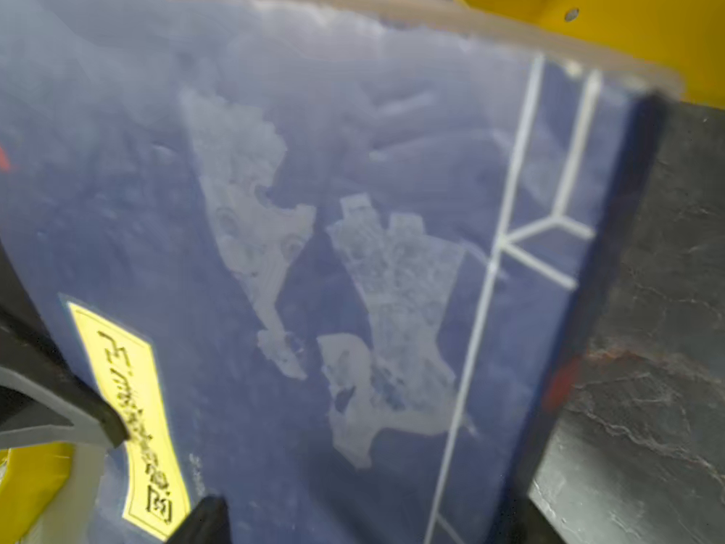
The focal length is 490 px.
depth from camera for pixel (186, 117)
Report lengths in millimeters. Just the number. 77
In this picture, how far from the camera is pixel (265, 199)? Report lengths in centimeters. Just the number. 8
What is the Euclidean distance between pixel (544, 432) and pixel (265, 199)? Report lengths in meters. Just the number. 0.05
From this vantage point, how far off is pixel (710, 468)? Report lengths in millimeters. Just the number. 217
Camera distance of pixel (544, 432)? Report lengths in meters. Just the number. 0.07
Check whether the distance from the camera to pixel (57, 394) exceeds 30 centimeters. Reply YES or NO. NO
